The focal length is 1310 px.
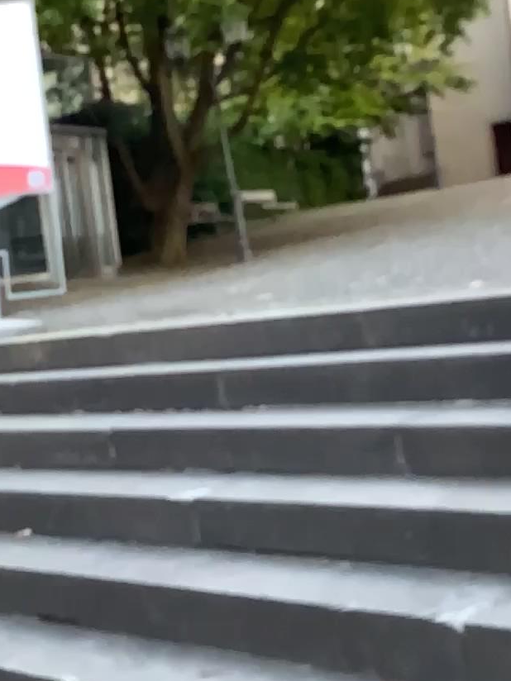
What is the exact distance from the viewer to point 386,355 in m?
4.31

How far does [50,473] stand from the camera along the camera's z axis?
472cm

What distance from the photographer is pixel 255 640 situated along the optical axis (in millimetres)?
3238

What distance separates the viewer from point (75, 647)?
3.53 meters

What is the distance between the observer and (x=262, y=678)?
307cm

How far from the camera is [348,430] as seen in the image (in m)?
4.04

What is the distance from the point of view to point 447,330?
13.8ft
